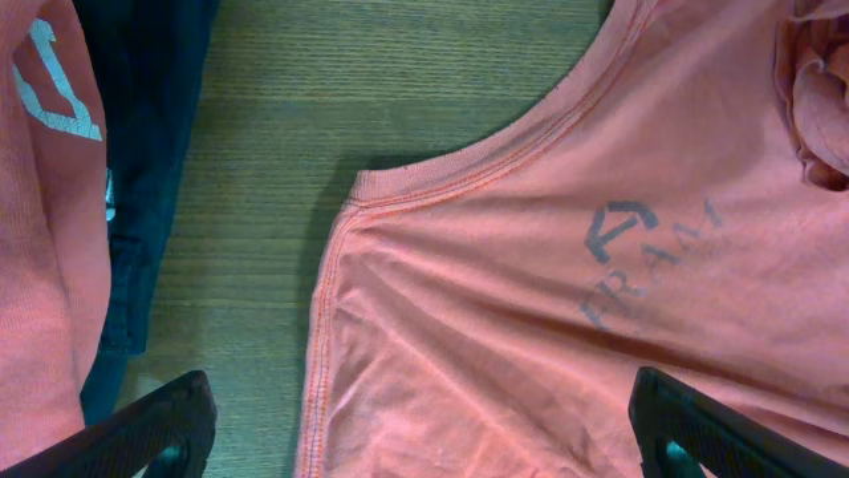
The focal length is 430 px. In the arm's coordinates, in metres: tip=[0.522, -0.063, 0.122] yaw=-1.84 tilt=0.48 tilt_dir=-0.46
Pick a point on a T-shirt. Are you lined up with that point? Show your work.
T-shirt: pixel (614, 243)
Going straight down, the gripper lands at: (398, 309)
Gap right in the image ~ 0.117 m
Gap up in the image ~ 0.035 m
Image right, in the arm's axes = (cos(yaw), sin(yaw)) = (cos(-1.84), sin(-1.84)) = (-0.266, -0.964)
Image up, in the arm's axes = (-sin(yaw), cos(yaw)) = (0.964, -0.266)
Move = gap right * image right + gap up * image up = 0.117 * (-0.266, -0.964) + 0.035 * (0.964, -0.266) = (0.003, -0.122) m
Goal = tip + move = (0.522, -0.063) + (0.003, -0.122) = (0.525, -0.185) m
Distance to move = sqrt(0.003**2 + (-0.122)**2) = 0.122 m
Lined up (within 0.02 m)? 0.122 >= 0.02, so no
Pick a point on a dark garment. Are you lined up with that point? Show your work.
Dark garment: pixel (146, 33)
Going straight down, the gripper lands at: (398, 309)
Gap right in the image ~ -0.103 m
Gap up in the image ~ 0.116 m
Image right, in the arm's axes = (cos(yaw), sin(yaw)) = (cos(-1.84), sin(-1.84)) = (-0.266, -0.964)
Image up, in the arm's axes = (-sin(yaw), cos(yaw)) = (0.964, -0.266)
Move = gap right * image right + gap up * image up = -0.103 * (-0.266, -0.964) + 0.116 * (0.964, -0.266) = (0.139, 0.068) m
Goal = tip + move = (0.522, -0.063) + (0.139, 0.068) = (0.661, 0.005) m
Distance to move = sqrt(0.139**2 + 0.068**2) = 0.155 m
Lined up (within 0.02 m)? 0.155 >= 0.02, so no
